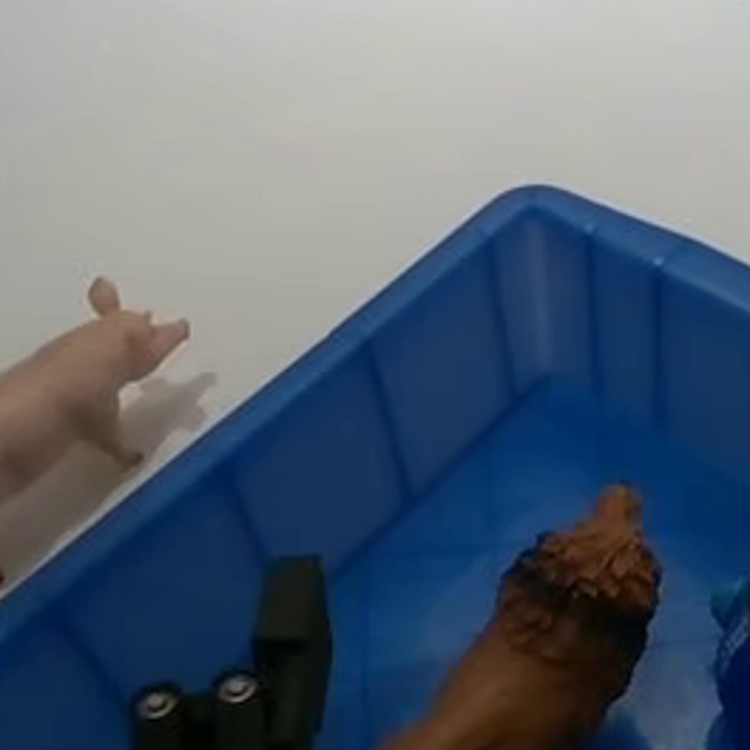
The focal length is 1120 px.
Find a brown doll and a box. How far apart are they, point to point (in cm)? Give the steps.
Brown doll: pixel (526, 677), depth ~ 23.1 cm
Box: pixel (401, 427), depth ~ 30.6 cm
Gap in the image plane ~ 5.4 cm
Depth gap = 30.6 - 23.1 = 7.5 cm
Straight-line distance = sqrt(gap in the image plane**2 + depth gap**2) = sqrt(5.4**2 + 7.5**2) = 9.2 cm
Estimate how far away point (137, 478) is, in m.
0.349
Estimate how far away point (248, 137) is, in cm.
47.4
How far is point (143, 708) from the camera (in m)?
0.146
